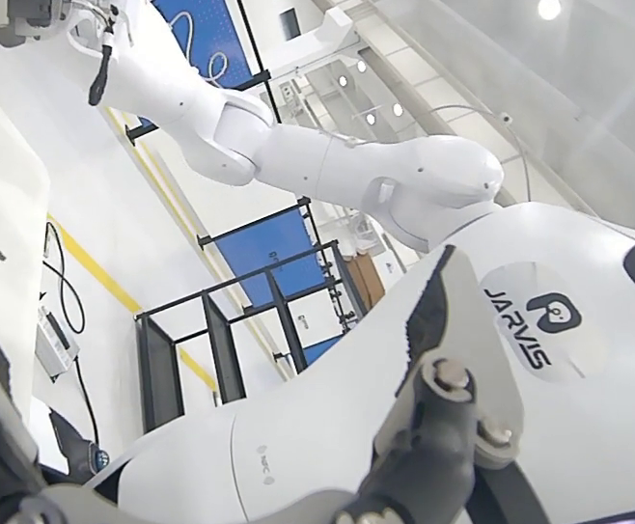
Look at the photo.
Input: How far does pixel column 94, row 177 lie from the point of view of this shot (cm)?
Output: 239.9cm
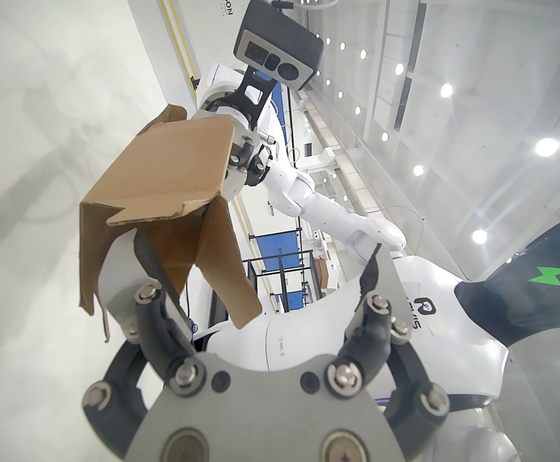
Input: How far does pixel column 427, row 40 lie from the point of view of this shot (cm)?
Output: 323.6cm
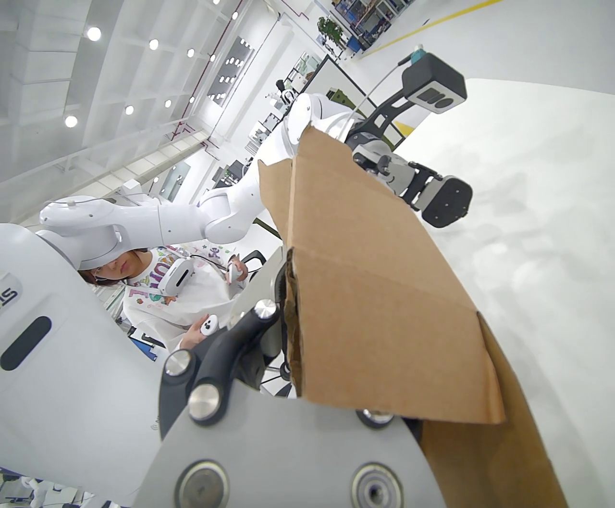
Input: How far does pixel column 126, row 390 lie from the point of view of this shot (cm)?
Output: 34.0cm
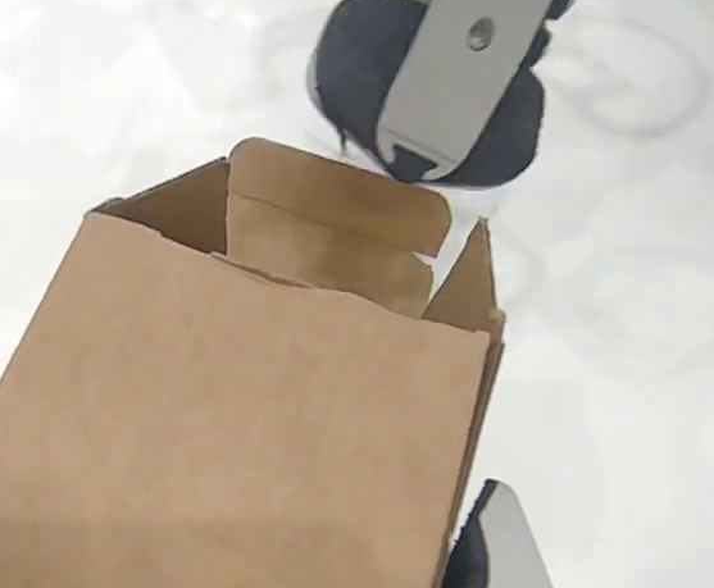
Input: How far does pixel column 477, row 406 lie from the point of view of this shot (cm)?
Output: 11.9cm
